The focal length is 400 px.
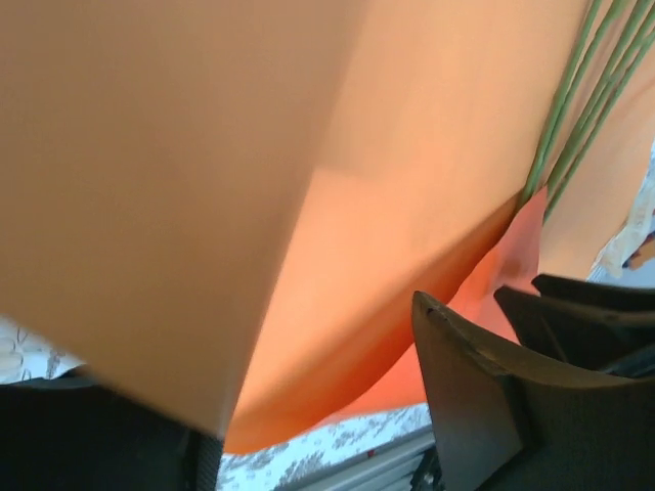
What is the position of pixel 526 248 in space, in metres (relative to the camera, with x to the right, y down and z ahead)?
(0.176, 0.002, 0.346)

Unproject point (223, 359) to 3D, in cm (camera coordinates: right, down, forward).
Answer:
(-3.0, 3.4, 12.1)

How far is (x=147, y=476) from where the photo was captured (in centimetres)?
7.5

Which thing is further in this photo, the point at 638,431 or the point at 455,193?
the point at 455,193

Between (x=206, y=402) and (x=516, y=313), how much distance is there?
25.3 cm

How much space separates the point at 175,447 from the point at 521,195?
0.988 ft

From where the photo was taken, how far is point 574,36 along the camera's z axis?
0.845 ft

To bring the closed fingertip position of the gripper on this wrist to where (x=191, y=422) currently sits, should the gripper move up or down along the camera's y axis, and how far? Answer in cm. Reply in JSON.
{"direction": "down", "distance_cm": 2.3}

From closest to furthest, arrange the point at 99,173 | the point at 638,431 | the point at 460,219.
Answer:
1. the point at 638,431
2. the point at 99,173
3. the point at 460,219

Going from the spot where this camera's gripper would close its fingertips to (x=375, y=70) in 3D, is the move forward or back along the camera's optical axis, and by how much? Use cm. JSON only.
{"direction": "forward", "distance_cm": 2.1}

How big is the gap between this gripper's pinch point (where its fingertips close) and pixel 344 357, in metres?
0.115

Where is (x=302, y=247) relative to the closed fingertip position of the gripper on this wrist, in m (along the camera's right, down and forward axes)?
(-0.011, -0.018, 0.040)

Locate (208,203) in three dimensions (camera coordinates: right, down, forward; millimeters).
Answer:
(-43, -16, 149)

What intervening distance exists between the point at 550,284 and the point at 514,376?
0.314m

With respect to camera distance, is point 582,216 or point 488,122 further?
point 582,216

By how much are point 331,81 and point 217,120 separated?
1.98 inches

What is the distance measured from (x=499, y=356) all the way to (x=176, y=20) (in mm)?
126

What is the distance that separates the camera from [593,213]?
1.470ft

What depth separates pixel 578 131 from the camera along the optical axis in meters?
0.312

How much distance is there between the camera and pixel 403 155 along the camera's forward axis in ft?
0.673

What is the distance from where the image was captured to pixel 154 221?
138 mm

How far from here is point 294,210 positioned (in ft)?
0.579

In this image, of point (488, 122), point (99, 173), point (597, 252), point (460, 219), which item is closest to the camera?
point (99, 173)

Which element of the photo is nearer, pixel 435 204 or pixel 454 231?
pixel 435 204

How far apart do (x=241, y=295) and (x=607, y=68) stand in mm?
318

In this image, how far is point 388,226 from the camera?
0.223 m

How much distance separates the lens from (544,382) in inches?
2.48
